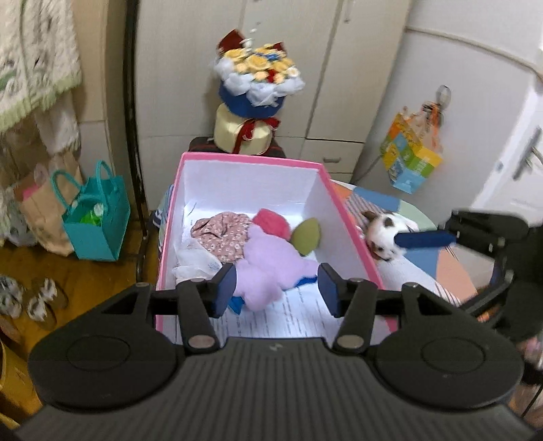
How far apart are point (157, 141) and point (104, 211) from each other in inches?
13.42

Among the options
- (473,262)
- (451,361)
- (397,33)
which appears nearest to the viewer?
(451,361)

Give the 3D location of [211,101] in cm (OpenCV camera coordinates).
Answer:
(-22.9, -39.3, 84.7)

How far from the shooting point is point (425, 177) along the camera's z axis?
788 mm

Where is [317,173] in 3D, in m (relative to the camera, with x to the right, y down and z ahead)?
(0.066, -0.053, 0.373)

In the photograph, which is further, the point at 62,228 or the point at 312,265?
the point at 62,228

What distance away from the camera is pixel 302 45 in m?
0.791

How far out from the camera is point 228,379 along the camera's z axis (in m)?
0.044

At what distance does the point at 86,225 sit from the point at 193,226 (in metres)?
0.583

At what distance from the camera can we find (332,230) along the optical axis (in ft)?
1.073

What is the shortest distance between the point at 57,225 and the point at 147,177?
1.447 ft

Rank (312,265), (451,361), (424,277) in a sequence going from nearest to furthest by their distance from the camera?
(451,361), (312,265), (424,277)

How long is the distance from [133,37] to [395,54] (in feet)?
3.498

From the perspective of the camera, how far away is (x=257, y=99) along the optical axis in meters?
0.618

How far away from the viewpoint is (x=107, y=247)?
0.724 metres

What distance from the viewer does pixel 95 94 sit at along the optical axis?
29.51 inches

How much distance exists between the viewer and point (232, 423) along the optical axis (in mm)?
34

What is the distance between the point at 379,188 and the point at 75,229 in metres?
1.283

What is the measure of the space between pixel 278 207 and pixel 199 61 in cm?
65.2

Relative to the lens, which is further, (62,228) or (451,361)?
(62,228)

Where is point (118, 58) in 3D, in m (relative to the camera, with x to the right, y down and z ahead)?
(-0.653, -0.630, 0.772)

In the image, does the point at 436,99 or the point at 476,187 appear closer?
the point at 476,187

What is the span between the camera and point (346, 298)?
105 millimetres
